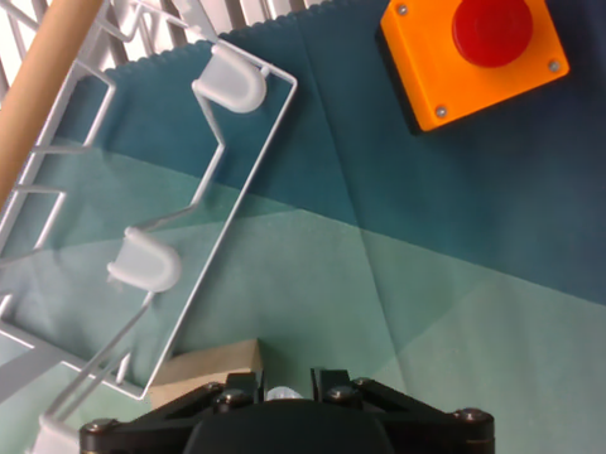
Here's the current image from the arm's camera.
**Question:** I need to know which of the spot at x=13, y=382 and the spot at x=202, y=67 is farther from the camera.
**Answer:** Farther: the spot at x=202, y=67

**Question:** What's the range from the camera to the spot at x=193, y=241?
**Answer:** Somewhere near 37.4 centimetres.

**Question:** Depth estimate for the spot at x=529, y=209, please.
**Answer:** Roughly 37.7 centimetres from the viewpoint.

